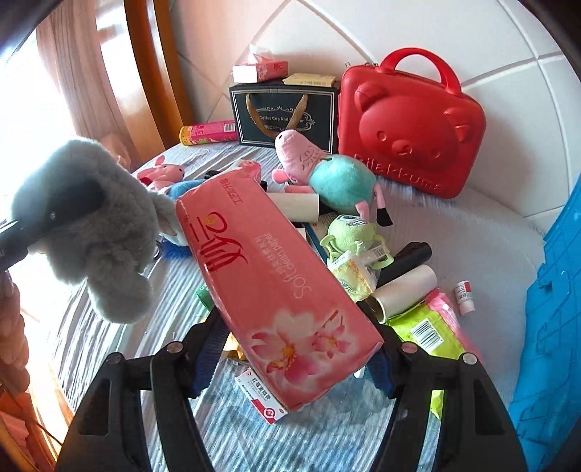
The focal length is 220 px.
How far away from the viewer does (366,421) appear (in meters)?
0.199

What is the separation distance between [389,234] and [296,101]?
0.349 m

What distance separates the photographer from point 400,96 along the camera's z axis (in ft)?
0.945

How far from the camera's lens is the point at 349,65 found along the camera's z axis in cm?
40.2

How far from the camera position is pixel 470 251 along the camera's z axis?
33.0 centimetres

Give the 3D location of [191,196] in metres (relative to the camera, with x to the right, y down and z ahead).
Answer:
(-0.053, -0.027, 0.110)

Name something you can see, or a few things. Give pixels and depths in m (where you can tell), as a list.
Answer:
- blue container (548, 327)
- pink tissue pack (269, 276): 0.089 m

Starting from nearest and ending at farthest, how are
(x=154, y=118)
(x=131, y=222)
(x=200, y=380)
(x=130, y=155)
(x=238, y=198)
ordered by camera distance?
(x=200, y=380)
(x=238, y=198)
(x=131, y=222)
(x=154, y=118)
(x=130, y=155)

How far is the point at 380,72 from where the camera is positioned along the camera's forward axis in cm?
28.6

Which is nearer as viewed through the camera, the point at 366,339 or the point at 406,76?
the point at 366,339

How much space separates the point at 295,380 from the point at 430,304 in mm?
253

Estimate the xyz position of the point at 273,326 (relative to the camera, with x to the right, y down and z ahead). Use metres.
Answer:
(-0.006, 0.030, 0.081)

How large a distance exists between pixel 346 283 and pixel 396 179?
11.90 inches

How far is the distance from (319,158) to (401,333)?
288 mm

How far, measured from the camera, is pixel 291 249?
96mm

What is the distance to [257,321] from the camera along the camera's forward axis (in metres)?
0.081

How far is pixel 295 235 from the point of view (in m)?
0.101

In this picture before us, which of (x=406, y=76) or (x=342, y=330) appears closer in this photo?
(x=342, y=330)
